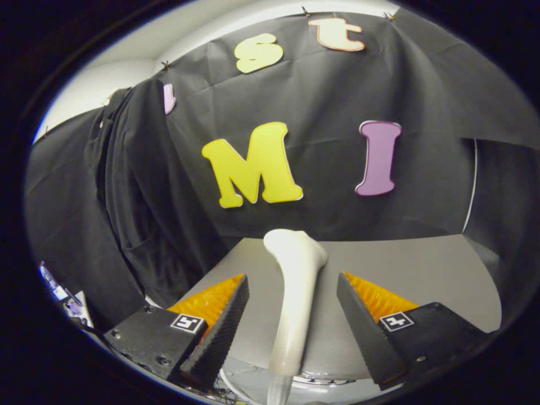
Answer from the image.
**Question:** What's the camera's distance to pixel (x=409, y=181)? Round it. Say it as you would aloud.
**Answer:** twenty inches

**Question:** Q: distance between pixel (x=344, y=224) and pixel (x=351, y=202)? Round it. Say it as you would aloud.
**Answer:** four inches

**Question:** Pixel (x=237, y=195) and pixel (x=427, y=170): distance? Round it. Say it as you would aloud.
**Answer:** twenty-seven inches

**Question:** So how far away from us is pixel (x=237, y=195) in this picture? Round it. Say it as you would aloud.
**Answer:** twenty-six inches

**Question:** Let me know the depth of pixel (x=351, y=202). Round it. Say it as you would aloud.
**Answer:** twenty-three inches

